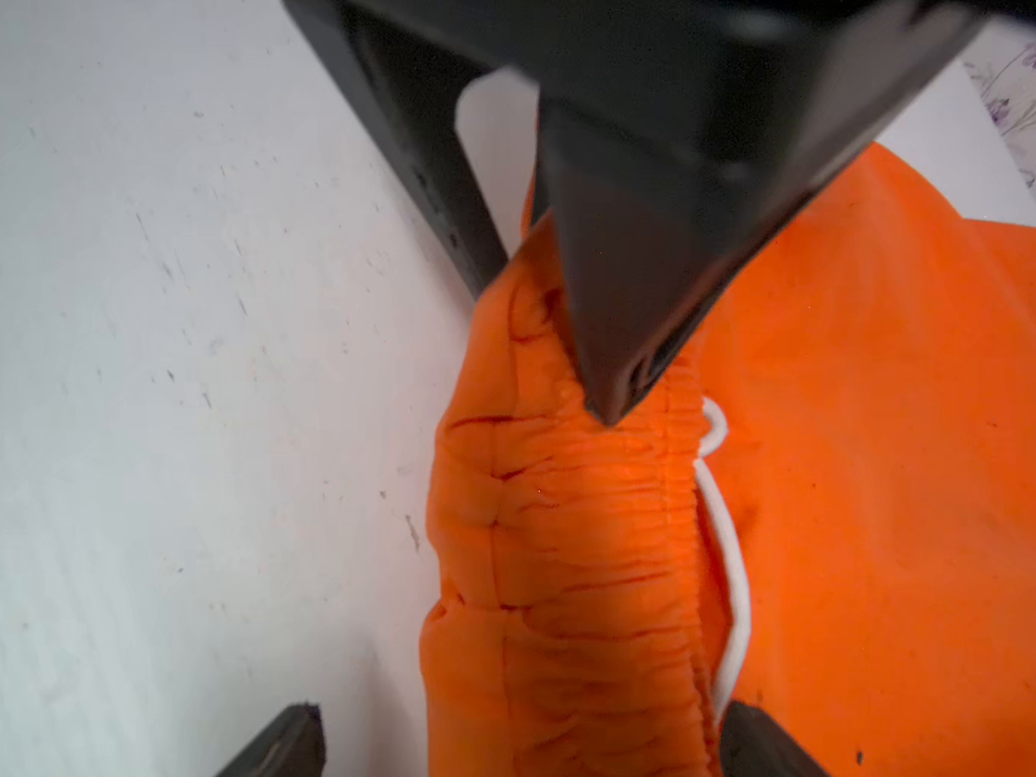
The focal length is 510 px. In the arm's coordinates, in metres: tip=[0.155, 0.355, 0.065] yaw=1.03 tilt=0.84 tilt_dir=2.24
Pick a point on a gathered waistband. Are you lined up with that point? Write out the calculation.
Gathered waistband: pixel (601, 582)
Where the gripper would land, going straight down: (480, 716)
Error right in the image ≈ 0.020 m
Error up in the image ≈ 0.026 m
Image right, in the arm's axes = (cos(yaw), sin(yaw)) = (cos(1.03), sin(1.03)) = (0.515, 0.857)
Image up, in the arm's axes = (-sin(yaw), cos(yaw)) = (-0.857, 0.515)
Move = error right · image right + error up · image up = 0.020 · (0.515, 0.857) + 0.026 · (-0.857, 0.515) = (-0.012, 0.031) m
New position = tip + move = (0.155, 0.355) + (-0.012, 0.031) = (0.143, 0.386) m
Distance to move = √((-0.012)² + 0.031²) = 0.033 m
Lined up (within 0.02 m)? 0.033 ≥ 0.02, so no
